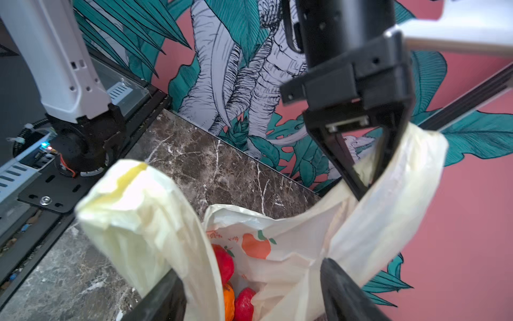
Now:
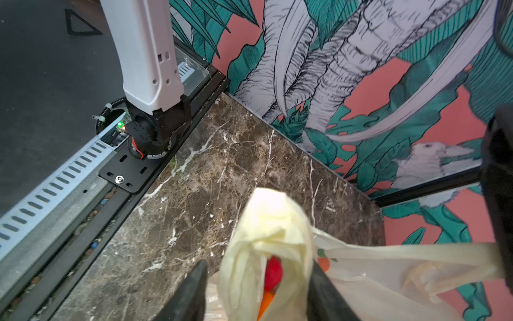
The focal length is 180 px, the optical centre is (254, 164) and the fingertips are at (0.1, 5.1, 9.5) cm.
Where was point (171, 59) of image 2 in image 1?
[87, 67]
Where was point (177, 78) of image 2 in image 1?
[99, 87]
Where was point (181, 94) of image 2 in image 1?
[107, 102]
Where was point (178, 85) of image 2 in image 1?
[102, 93]
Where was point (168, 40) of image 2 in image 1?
[80, 49]
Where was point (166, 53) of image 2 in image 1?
[80, 62]
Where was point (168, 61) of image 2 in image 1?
[84, 69]
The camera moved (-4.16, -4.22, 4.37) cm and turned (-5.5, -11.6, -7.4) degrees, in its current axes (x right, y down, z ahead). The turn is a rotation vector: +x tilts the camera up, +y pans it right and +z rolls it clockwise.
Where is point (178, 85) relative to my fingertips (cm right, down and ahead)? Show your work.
Same point in image 1: (102, 93)
Lens distortion: small, but non-square pixels can throw off triangulation
Depth by eye ≈ 25.5 cm
Right of the camera ≈ -10.7 cm
Down from the camera ≈ -10.4 cm
Offset = (right, down, depth) - fingertips = (-10.7, -10.4, 25.5) - (0.1, 5.1, 9.5) = (-10.8, -15.5, 16.0) cm
Is that point where the fingertips would close? no
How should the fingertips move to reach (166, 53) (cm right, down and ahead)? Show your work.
Same point in image 1: (80, 62)
Lens distortion: small, but non-square pixels can throw off triangulation
Depth by eye ≈ 21.7 cm
Right of the camera ≈ -10.6 cm
Down from the camera ≈ -12.5 cm
Offset = (right, down, depth) - fingertips = (-10.6, -12.5, 21.7) - (0.1, 5.1, 9.5) = (-10.7, -17.6, 12.2) cm
Is that point where the fingertips would close? no
